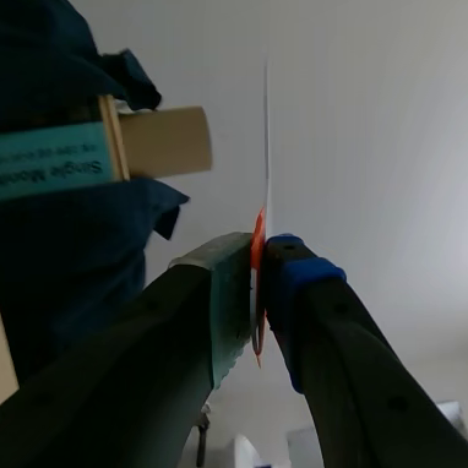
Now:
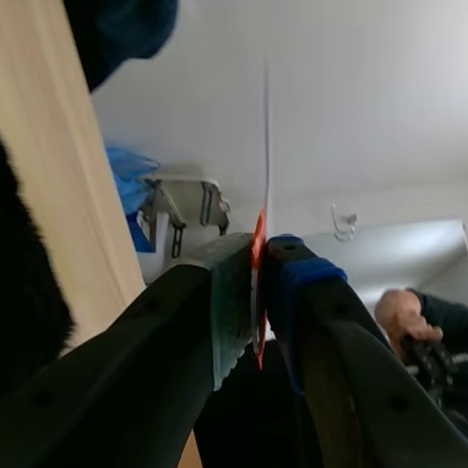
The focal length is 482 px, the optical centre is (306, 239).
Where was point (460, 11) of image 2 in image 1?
[429, 217]
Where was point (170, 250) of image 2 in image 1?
hidden
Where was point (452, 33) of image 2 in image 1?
[425, 235]
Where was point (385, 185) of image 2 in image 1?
hidden
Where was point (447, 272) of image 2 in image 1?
hidden
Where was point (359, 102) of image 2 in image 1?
hidden
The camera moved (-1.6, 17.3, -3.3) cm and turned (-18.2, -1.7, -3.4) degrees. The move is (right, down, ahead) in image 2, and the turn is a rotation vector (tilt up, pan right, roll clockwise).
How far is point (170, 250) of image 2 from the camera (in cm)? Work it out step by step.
Match in image 1: hidden, so can't triangulate
Depth by eye ≈ 242.4 cm
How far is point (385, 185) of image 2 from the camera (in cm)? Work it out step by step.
Match in image 1: hidden, so can't triangulate
Depth by eye ≈ 245.7 cm
